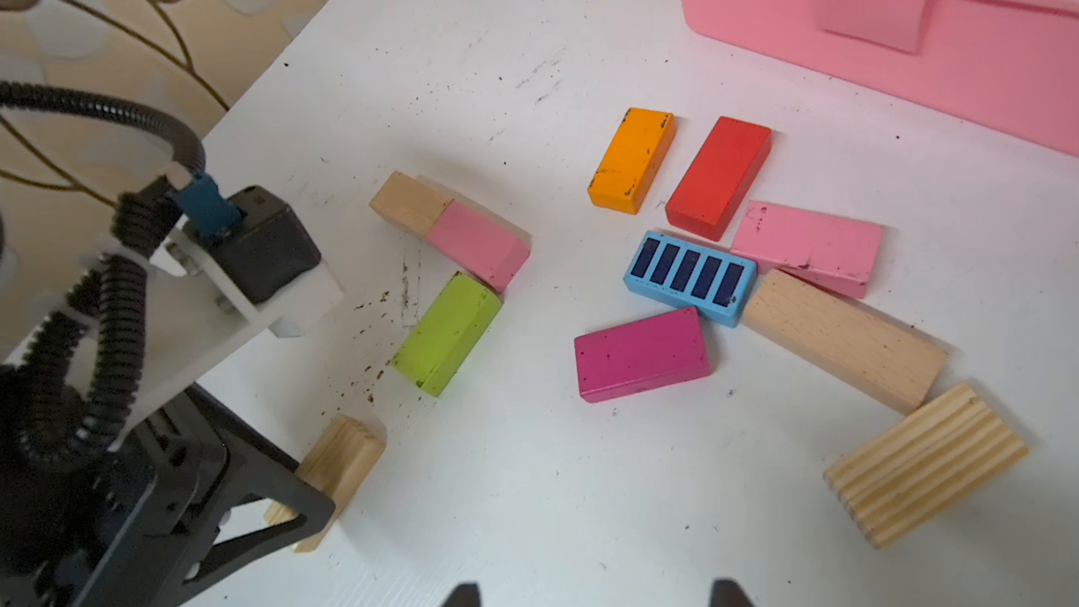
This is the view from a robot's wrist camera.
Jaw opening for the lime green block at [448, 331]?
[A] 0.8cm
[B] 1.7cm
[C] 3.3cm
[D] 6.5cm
C
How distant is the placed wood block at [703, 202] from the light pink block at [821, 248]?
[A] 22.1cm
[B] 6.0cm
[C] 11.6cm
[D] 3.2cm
B
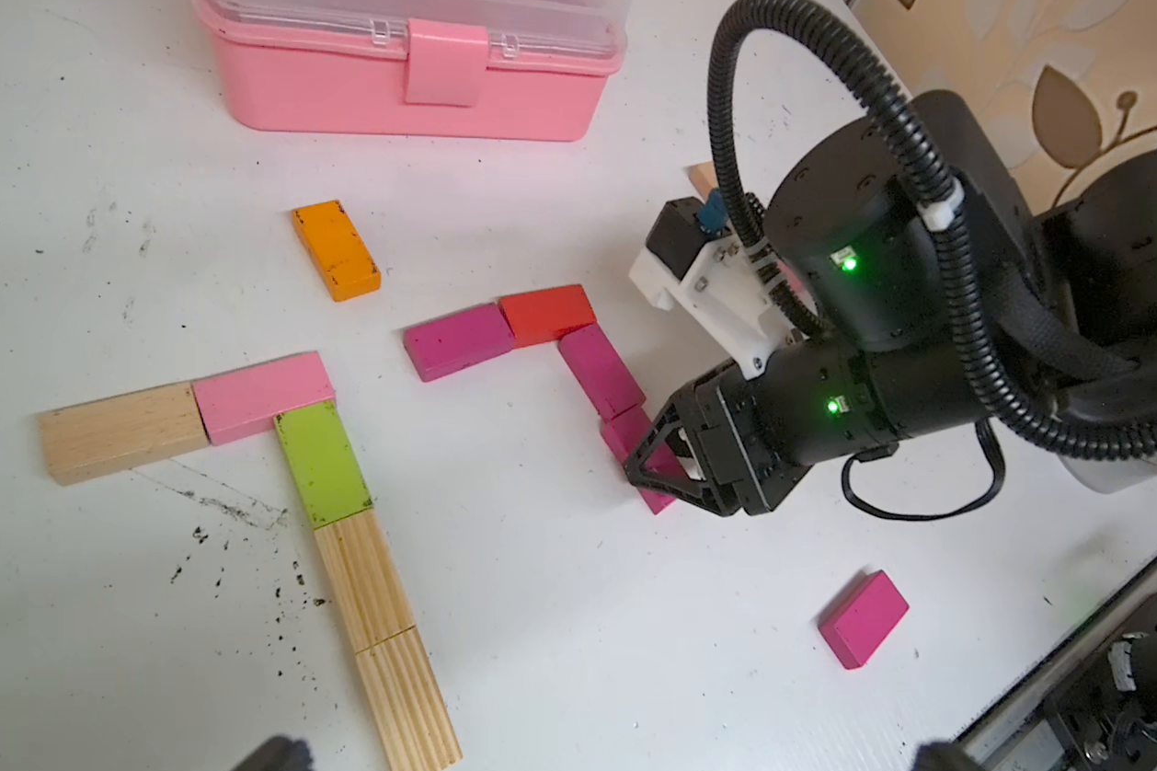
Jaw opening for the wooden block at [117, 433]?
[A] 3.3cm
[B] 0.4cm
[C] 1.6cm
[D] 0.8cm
A
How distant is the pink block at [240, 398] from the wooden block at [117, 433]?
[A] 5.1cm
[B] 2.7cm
A
